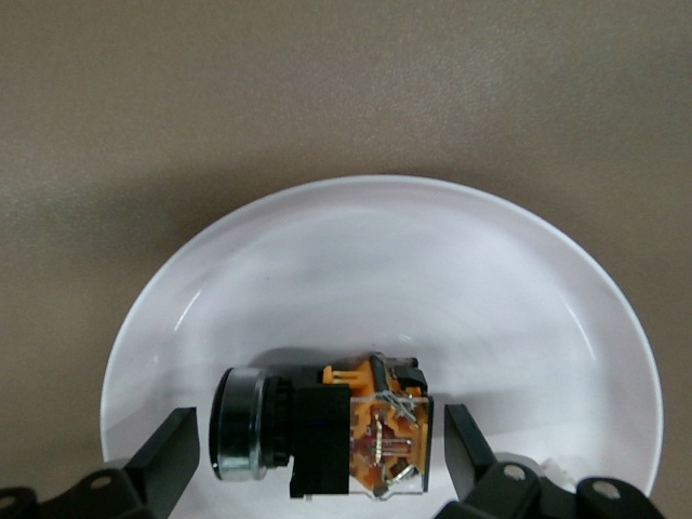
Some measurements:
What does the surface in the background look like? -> It is a plain, brownish-beige surface with a slight sheen.
Can you see whether the orange switch located at x=324, y=433 or the point at x=493, y=372 is farther from the camera? Answer in JSON. -> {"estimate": "point at x=493, y=372"}
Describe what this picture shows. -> A black and orange push-button switch with a clear cover lies on a round white plate, between the two black fingers of a gripper.
Distance, the orange switch located at x=324, y=433 to the white plate located at x=378, y=271? I need it in inches. Answer in JSON. -> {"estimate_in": 2.1}
Which one is more distant from the lens: the point at x=274, y=48 or the point at x=328, y=336? Answer in JSON. -> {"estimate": "point at x=328, y=336"}
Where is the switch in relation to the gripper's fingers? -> The switch is between the two black gripper fingers.
How far does the point at x=156, y=163 lie from the point of view of this shot? I need it in inches. Answer in JSON. -> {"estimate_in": 5.4}
